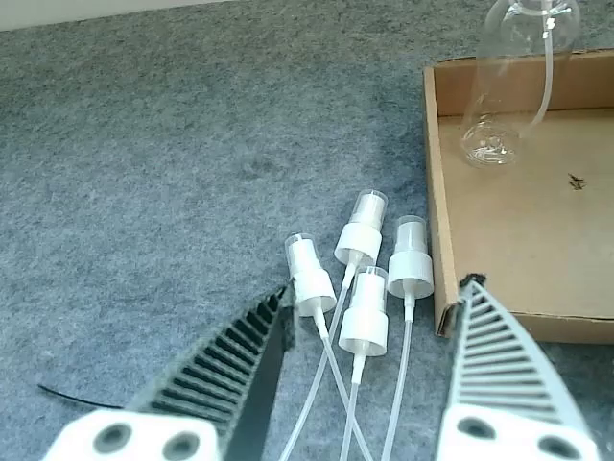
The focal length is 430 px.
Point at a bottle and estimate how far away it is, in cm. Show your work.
Location: (506, 106)
Endpoints: (476, 70), (550, 88)
Size in the image = √((550 − 476)² + (88 − 70)²) = 76 px
Actual size ≈ 3.9 cm
Depth = focal length × actual size / size in the image = 430 × 3.9 / 76 = 22.1 cm
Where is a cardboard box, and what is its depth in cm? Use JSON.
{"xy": [514, 225], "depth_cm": 23.7}
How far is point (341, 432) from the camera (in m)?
0.199
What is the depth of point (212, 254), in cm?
25.9
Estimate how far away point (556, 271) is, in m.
0.220
